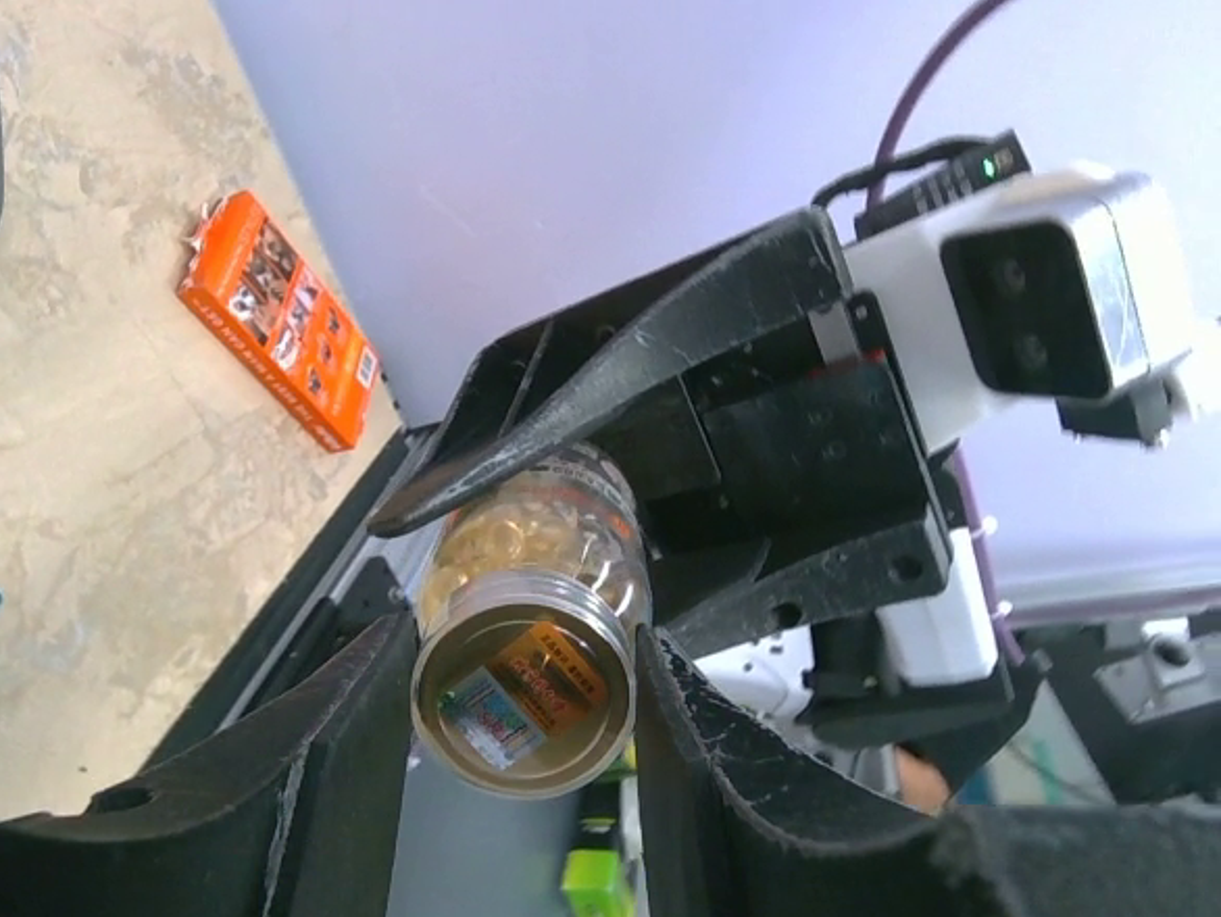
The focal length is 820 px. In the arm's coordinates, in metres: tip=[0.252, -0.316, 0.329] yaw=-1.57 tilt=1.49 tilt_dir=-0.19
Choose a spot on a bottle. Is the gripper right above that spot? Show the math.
Bottle: pixel (534, 607)
Where the gripper would land: (522, 628)
Gap right in the picture ≈ -0.011 m
Gap up in the picture ≈ -0.001 m
Picture right, in the arm's axes = (cos(yaw), sin(yaw)) = (cos(-1.57), sin(-1.57)) = (0.001, -1.000)
Picture up, in the arm's axes = (-sin(yaw), cos(yaw)) = (1.000, 0.001)
Move = gap right * picture right + gap up * picture up = -0.011 * (0.001, -1.000) + (-0.001) * (1.000, 0.001) = (-0.001, 0.011) m
Goal = tip + move = (0.252, -0.316) + (-0.001, 0.011) = (0.251, -0.305) m
Distance to move = sqrt((-0.001)^2 + 0.011^2) = 0.011 m
Lined up (within 0.02 m)? 0.011 < 0.02, so yes
